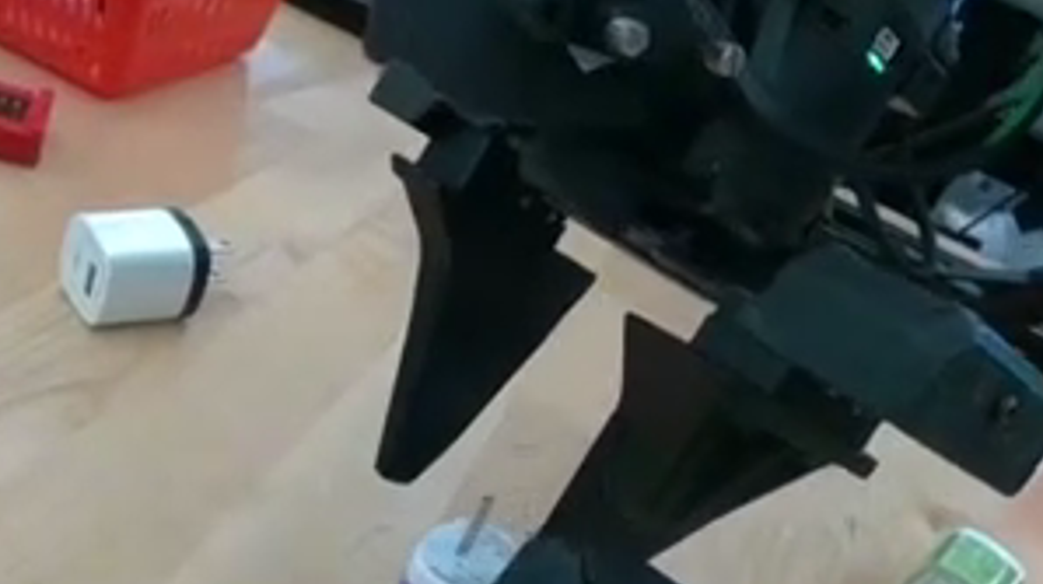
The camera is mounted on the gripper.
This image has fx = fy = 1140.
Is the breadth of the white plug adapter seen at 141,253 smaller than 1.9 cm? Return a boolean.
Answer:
False
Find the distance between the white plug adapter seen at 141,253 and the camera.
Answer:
~0.329 m
